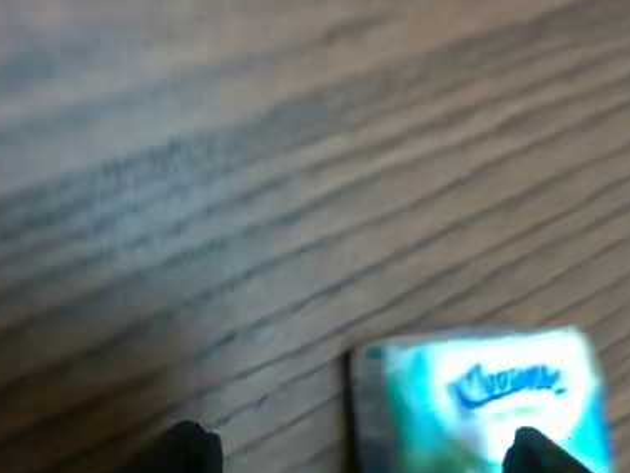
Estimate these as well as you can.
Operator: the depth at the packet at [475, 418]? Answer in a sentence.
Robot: It's 0.102 m away.
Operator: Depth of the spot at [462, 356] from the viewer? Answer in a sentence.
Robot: The camera is 0.105 m from the spot at [462, 356].
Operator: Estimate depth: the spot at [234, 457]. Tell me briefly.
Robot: 0.110 m from the camera.
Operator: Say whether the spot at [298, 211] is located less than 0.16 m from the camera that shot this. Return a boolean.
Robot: true
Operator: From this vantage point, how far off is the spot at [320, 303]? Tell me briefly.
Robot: Approximately 0.122 m.
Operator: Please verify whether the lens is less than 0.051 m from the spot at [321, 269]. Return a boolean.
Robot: false
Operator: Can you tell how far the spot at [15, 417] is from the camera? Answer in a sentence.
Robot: I'd estimate 0.099 m.
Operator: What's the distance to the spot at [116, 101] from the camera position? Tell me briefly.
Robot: Looks like 0.113 m.
